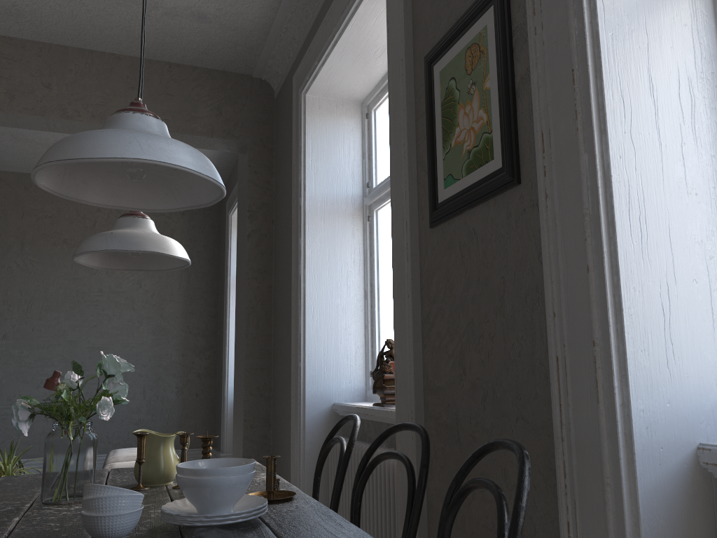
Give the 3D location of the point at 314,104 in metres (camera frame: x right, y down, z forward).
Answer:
(-0.44, -1.01, 3.82)

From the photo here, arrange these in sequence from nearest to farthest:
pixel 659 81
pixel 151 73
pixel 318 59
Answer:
pixel 659 81 → pixel 318 59 → pixel 151 73

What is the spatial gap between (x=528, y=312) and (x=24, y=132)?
5641 mm

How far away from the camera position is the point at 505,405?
1637 millimetres

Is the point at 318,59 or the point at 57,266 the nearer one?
the point at 318,59

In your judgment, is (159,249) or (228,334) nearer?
(159,249)

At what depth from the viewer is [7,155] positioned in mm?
6208

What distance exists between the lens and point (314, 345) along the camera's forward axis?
3.58 m

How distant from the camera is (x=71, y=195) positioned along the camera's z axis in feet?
4.53

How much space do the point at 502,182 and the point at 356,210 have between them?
2.21 meters

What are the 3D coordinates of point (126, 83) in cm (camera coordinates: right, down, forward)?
(-180, -129, 432)

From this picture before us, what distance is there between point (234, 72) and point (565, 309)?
3.91 meters

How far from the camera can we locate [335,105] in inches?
153

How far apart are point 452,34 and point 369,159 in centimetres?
192

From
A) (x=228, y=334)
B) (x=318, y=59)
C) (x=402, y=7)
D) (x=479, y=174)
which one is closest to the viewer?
(x=479, y=174)

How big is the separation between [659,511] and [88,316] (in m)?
6.69

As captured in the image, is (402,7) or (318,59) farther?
(318,59)

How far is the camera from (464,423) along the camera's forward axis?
1.83m

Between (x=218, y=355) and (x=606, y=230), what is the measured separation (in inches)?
252

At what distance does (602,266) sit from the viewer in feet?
4.21

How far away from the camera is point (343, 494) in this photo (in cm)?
316

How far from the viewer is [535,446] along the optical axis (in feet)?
4.95

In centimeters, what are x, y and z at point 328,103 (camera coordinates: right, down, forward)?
(-36, -103, 386)
